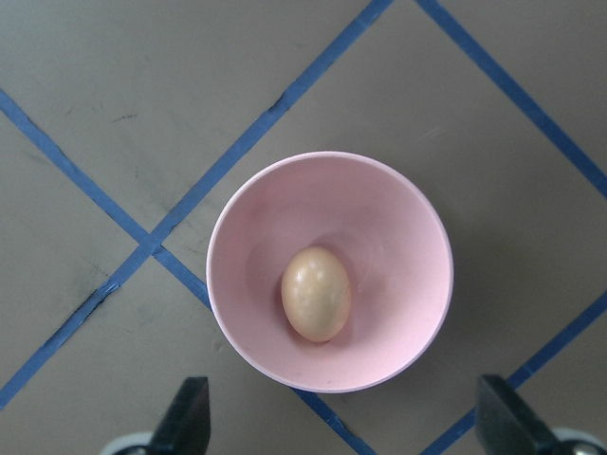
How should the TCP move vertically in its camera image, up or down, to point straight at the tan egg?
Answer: Up
